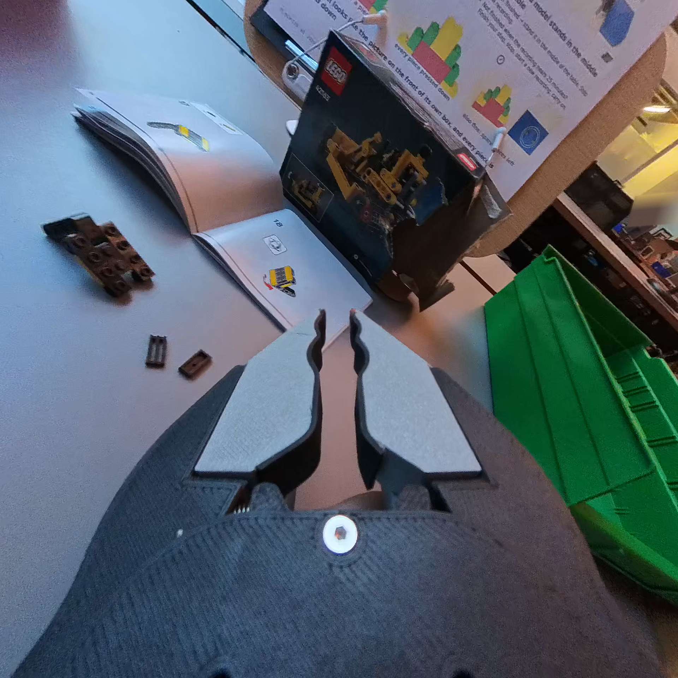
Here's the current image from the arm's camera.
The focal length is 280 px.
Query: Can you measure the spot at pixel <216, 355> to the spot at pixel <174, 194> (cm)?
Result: 11.1 centimetres
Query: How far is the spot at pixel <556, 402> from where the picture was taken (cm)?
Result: 22.8 centimetres
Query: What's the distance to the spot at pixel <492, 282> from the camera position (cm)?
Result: 47.7 centimetres
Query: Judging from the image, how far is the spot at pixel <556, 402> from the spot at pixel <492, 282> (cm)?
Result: 30.1 centimetres
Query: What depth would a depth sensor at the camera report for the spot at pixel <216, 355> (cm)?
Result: 16.4 centimetres
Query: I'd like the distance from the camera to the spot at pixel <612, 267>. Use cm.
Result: 142.6 centimetres
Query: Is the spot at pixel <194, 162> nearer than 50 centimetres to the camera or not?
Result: Yes
